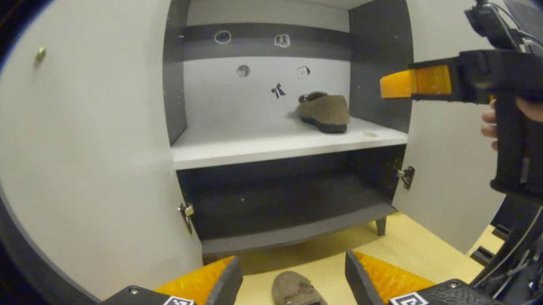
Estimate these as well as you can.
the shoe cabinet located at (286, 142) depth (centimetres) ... 34.8
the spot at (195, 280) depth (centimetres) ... 9.8
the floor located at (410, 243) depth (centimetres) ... 39.9
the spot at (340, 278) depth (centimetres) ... 34.5
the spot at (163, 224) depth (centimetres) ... 19.7
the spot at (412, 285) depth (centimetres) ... 7.0
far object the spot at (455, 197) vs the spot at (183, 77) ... spot at (183, 77)
